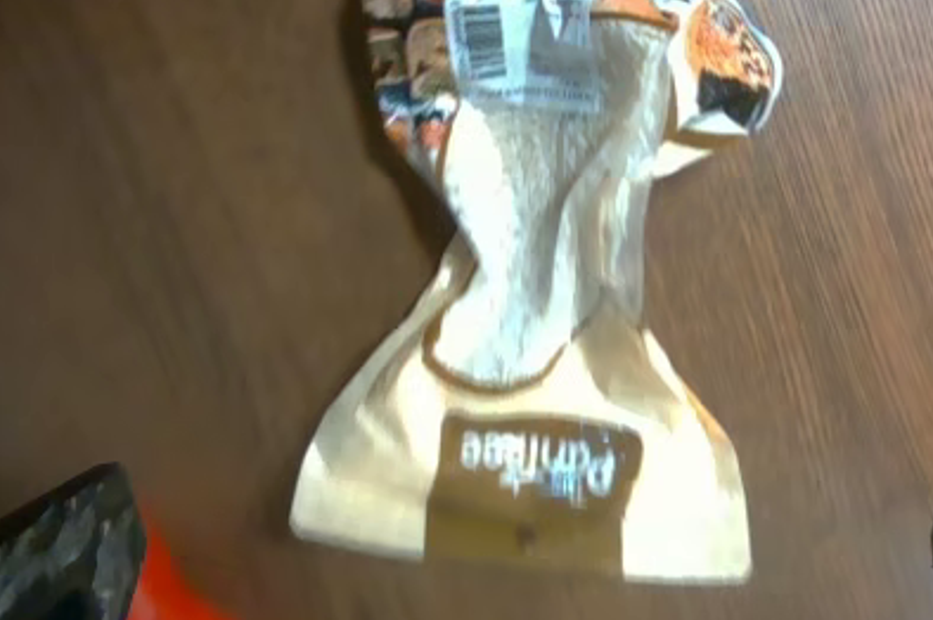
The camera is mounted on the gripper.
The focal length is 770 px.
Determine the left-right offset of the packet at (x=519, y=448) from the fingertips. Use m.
To line the gripper up with the packet at (x=519, y=448), it needs to move 0.008 m to the left.
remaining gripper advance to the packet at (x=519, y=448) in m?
The forward distance from the fingertips along the tool axis to the packet at (x=519, y=448) is 0.128 m.
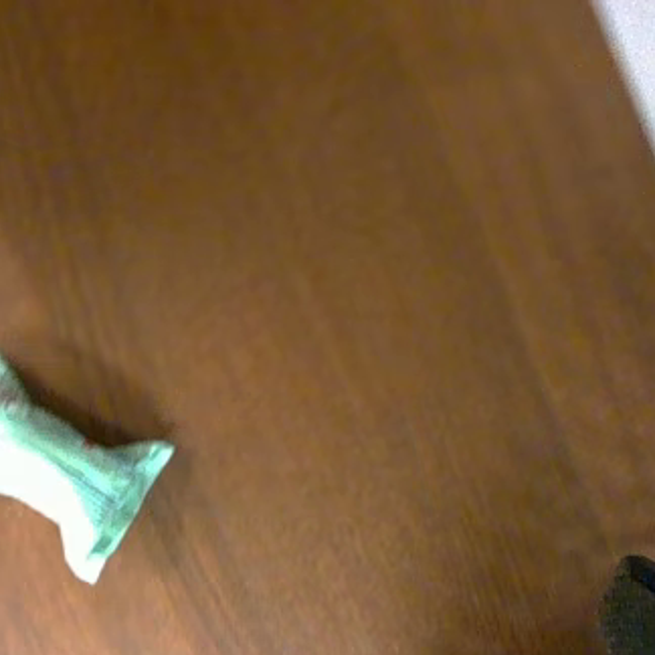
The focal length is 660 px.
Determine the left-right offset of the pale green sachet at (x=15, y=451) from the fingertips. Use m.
To line the gripper up with the pale green sachet at (x=15, y=451), it needs to move 0.141 m to the left.
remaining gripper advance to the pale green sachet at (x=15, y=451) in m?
The forward distance from the fingertips along the tool axis to the pale green sachet at (x=15, y=451) is 0.216 m.
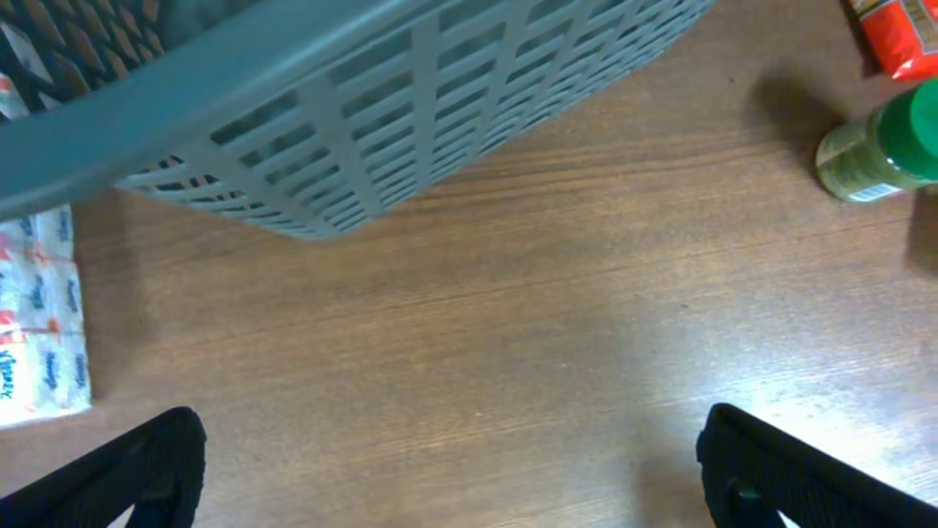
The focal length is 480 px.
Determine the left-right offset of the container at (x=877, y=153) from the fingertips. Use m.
To line the gripper up with the container at (x=877, y=153), it needs to move 0.289 m to the right.
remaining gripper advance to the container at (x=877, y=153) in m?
The forward distance from the fingertips along the tool axis to the container at (x=877, y=153) is 0.265 m.
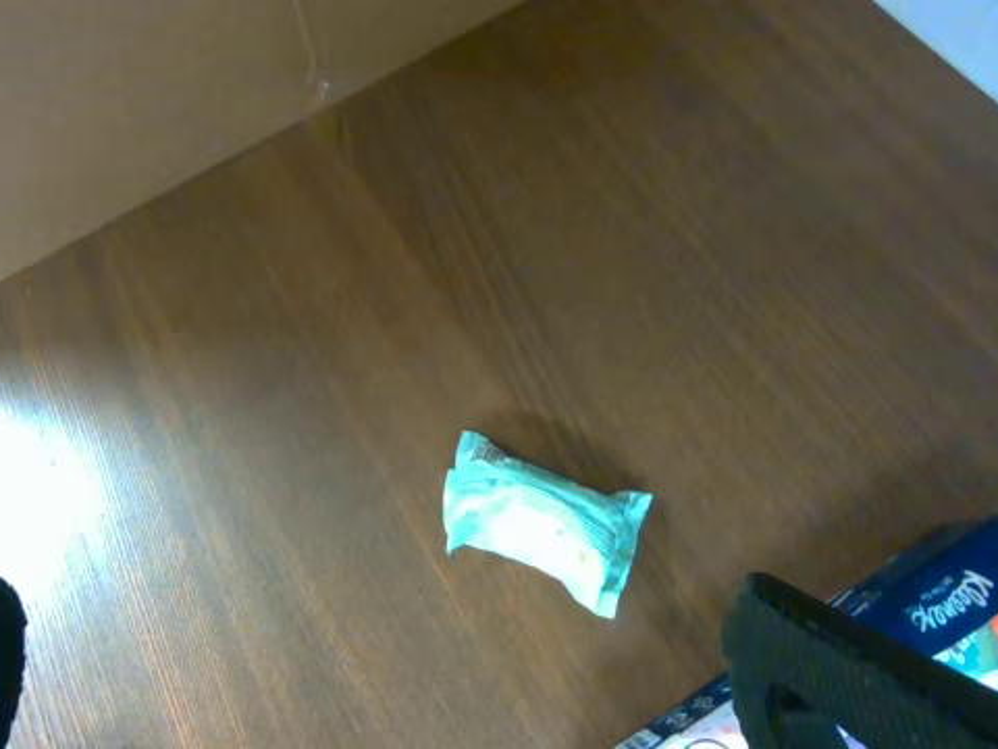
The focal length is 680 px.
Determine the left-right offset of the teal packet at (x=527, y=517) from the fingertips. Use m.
To line the gripper up with the teal packet at (x=527, y=517), it needs to move 0.073 m to the right.
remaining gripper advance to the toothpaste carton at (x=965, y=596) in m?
The forward distance from the fingertips along the tool axis to the toothpaste carton at (x=965, y=596) is 0.181 m.
